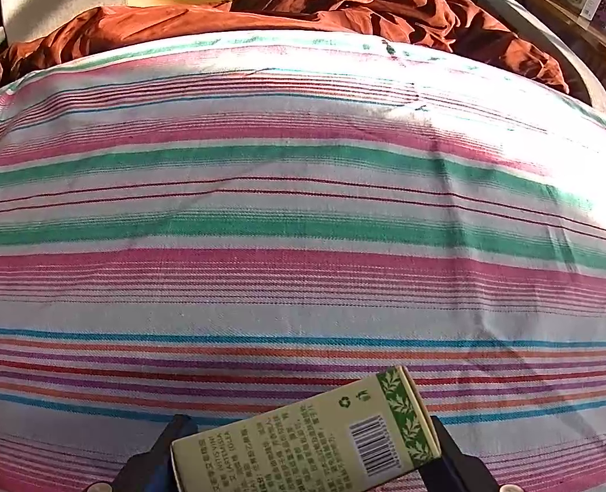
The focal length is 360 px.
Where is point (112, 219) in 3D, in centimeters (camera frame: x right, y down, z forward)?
(-8.9, -1.6, 15.2)

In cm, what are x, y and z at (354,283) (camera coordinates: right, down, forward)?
(2.1, 1.5, 14.1)

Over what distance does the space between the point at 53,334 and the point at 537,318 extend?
0.216 m

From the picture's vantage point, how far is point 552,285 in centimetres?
14.7

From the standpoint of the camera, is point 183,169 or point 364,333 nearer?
point 364,333

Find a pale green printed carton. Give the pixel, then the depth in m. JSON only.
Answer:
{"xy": [307, 455], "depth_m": 0.079}

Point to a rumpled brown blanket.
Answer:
(313, 6)

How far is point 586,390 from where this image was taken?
0.119 m

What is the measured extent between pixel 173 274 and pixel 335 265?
2.60 inches

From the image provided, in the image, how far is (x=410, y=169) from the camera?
17.9 cm

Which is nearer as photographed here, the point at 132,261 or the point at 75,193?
the point at 132,261

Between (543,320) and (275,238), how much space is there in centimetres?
12.9

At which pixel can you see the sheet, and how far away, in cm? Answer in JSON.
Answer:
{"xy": [301, 243], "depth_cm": 14.9}

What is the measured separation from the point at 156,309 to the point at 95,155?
109 millimetres

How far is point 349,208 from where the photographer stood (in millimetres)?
161

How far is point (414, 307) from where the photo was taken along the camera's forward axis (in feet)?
0.450

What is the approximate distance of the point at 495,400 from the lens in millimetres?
117

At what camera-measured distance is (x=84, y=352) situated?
0.117 meters

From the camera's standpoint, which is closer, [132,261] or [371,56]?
[132,261]

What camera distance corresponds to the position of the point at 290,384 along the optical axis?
118mm
